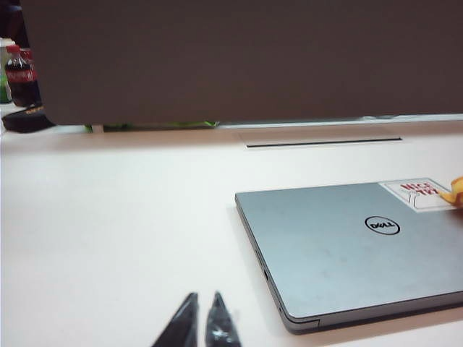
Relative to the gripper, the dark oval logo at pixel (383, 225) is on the right.
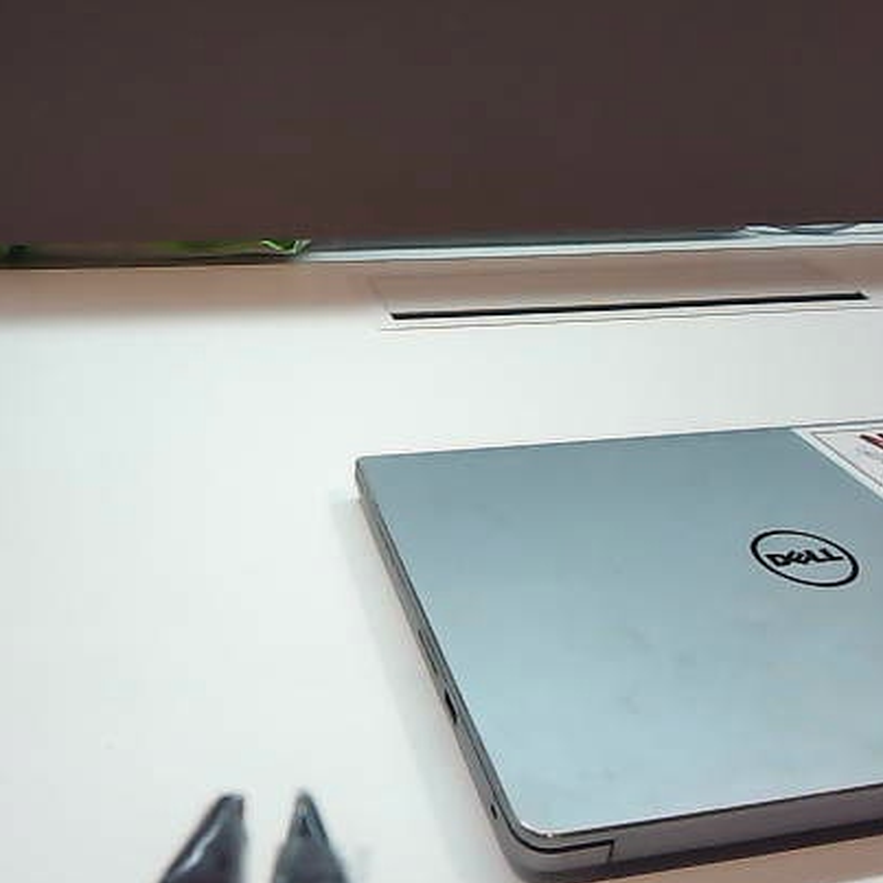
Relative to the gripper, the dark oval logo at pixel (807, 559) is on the right.
